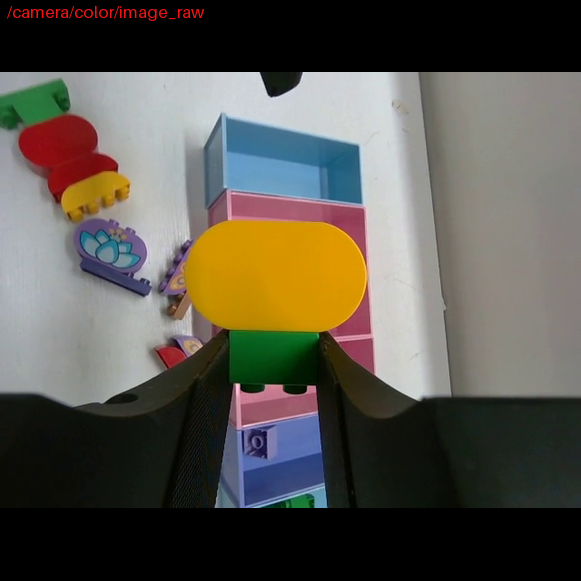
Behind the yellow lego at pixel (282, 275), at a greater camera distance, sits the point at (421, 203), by 435mm.
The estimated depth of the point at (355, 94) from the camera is 510mm.
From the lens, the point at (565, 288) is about 425mm away.
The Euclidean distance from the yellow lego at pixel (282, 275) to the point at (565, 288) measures 452mm.
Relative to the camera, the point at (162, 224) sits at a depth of 377mm.
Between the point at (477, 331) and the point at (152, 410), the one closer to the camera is the point at (152, 410).
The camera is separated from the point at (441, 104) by 554mm.
